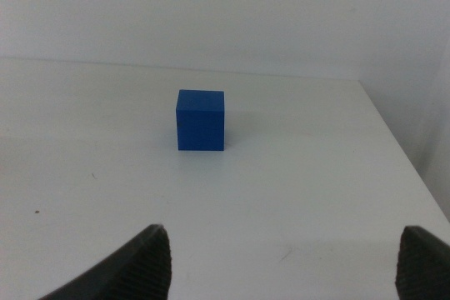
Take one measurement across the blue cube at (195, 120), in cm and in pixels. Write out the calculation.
Physical span ≈ 5.0 cm
Edge pixels: (177, 120), (223, 120)
Apparent span = 223 - 177 = 46 px
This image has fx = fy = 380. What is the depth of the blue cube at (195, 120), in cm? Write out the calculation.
Distance = focal length × physical span / apparent span = 380 × 5.0 / 46 = 41.3 cm
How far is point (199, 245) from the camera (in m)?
0.307
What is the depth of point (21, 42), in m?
0.609
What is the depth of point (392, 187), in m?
0.402
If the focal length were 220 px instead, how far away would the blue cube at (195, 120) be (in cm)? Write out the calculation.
Distance = focal length × physical span / apparent span = 220 × 5.0 / 46 = 23.9 cm
